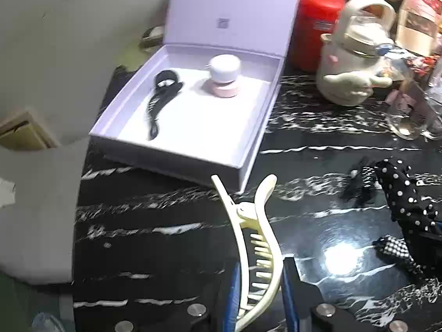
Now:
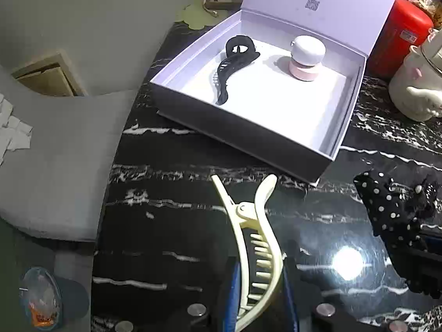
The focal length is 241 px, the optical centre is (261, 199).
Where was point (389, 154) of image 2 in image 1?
[321, 146]
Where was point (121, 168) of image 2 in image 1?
[82, 210]
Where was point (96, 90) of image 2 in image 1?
[66, 139]
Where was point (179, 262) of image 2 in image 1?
[133, 280]
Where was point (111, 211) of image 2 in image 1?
[79, 247]
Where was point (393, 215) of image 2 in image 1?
moved
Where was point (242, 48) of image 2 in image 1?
[168, 82]
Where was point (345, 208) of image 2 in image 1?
[274, 208]
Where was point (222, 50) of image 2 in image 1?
[153, 87]
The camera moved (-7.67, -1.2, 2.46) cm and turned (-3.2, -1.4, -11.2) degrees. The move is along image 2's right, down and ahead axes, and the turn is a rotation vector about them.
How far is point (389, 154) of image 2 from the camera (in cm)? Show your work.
Match in image 1: (321, 146)
Lens distortion: too large to triangulate
Depth by eye ≈ 31.2 cm
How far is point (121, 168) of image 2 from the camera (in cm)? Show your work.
Match in image 1: (82, 210)
Lens distortion: too large to triangulate
Depth by eye ≈ 25.5 cm
